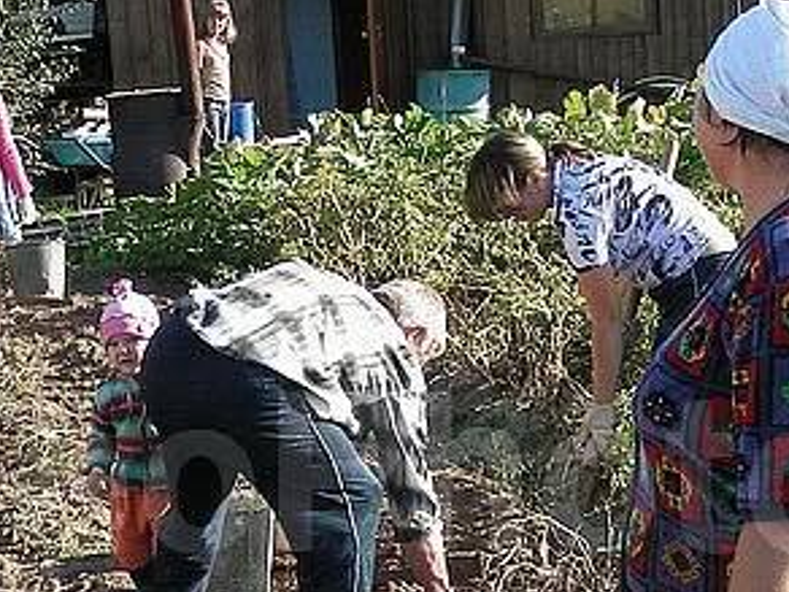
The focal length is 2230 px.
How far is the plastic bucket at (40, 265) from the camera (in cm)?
989.8
